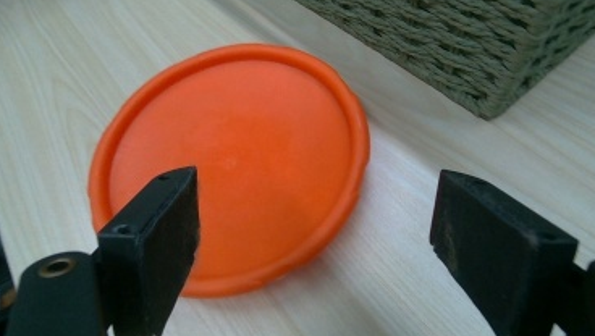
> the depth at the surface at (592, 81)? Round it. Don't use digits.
Nineteen centimetres
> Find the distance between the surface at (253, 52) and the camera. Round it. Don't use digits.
Twenty-one centimetres
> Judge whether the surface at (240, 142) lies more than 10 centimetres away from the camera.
Yes
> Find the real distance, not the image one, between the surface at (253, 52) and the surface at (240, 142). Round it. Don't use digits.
Six centimetres
